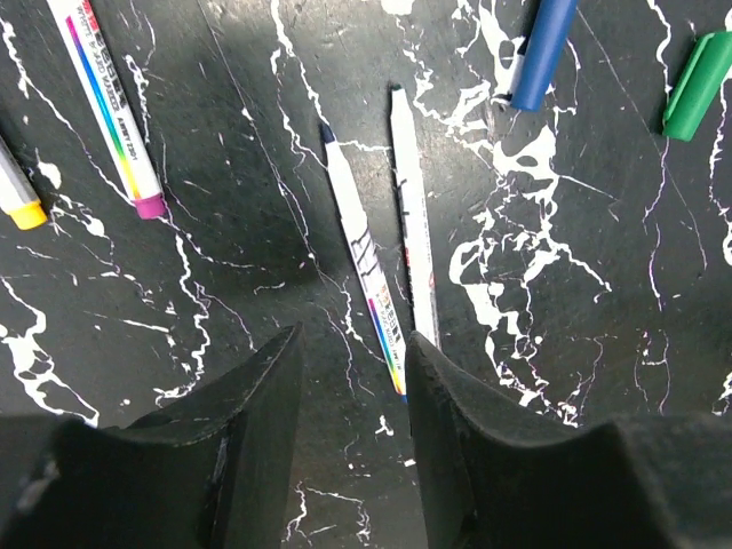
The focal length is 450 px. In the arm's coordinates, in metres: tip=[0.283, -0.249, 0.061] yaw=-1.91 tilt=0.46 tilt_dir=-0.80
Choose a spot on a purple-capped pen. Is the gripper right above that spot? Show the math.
Purple-capped pen: pixel (109, 109)
Where the gripper would land: (330, 275)
Error right in the picture ≈ -0.070 m
Error up in the picture ≈ 0.069 m
Picture right, in the arm's axes = (cos(yaw), sin(yaw)) = (cos(-1.91), sin(-1.91)) = (-0.333, -0.943)
Picture up, in the arm's axes = (-sin(yaw), cos(yaw)) = (0.943, -0.333)
Move = error right × picture right + error up × picture up = -0.070 × (-0.333, -0.943) + 0.069 × (0.943, -0.333) = (0.088, 0.043) m
New position = tip + move = (0.283, -0.249) + (0.088, 0.043) = (0.371, -0.206) m
Length of the move = √(0.088² + 0.043²) = 0.098 m
Lined up (within 0.02 m)? 0.098 ≥ 0.02, so no
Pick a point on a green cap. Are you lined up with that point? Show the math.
Green cap: pixel (693, 86)
Where the gripper would land: (330, 275)
Error right in the picture ≈ 0.145 m
Error up in the picture ≈ 0.072 m
Picture right, in the arm's axes = (cos(yaw), sin(yaw)) = (cos(-1.91), sin(-1.91)) = (-0.333, -0.943)
Picture up, in the arm's axes = (-sin(yaw), cos(yaw)) = (0.943, -0.333)
Move = error right × picture right + error up × picture up = 0.145 × (-0.333, -0.943) + 0.072 × (0.943, -0.333) = (0.020, -0.161) m
New position = tip + move = (0.283, -0.249) + (0.020, -0.161) = (0.303, -0.410) m
Length of the move = √(0.020² + (-0.161)²) = 0.162 m
Lined up (within 0.02 m)? 0.162 ≥ 0.02, so no
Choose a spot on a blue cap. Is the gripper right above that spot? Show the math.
Blue cap: pixel (540, 52)
Where the gripper would land: (330, 275)
Error right in the picture ≈ 0.075 m
Error up in the picture ≈ 0.085 m
Picture right, in the arm's axes = (cos(yaw), sin(yaw)) = (cos(-1.91), sin(-1.91)) = (-0.333, -0.943)
Picture up, in the arm's axes = (-sin(yaw), cos(yaw)) = (0.943, -0.333)
Move = error right × picture right + error up × picture up = 0.075 × (-0.333, -0.943) + 0.085 × (0.943, -0.333) = (0.055, -0.099) m
New position = tip + move = (0.283, -0.249) + (0.055, -0.099) = (0.338, -0.348) m
Length of the move = √(0.055² + (-0.099)²) = 0.113 m
Lined up (within 0.02 m)? 0.113 ≥ 0.02, so no
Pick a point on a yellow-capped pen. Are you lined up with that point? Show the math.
Yellow-capped pen: pixel (17, 197)
Where the gripper would land: (330, 275)
Error right in the picture ≈ -0.104 m
Error up in the picture ≈ 0.042 m
Picture right, in the arm's axes = (cos(yaw), sin(yaw)) = (cos(-1.91), sin(-1.91)) = (-0.333, -0.943)
Picture up, in the arm's axes = (-sin(yaw), cos(yaw)) = (0.943, -0.333)
Move = error right × picture right + error up × picture up = -0.104 × (-0.333, -0.943) + 0.042 × (0.943, -0.333) = (0.074, 0.084) m
New position = tip + move = (0.283, -0.249) + (0.074, 0.084) = (0.357, -0.165) m
Length of the move = √(0.074² + 0.084²) = 0.112 m
Lined up (within 0.02 m)? 0.112 ≥ 0.02, so no
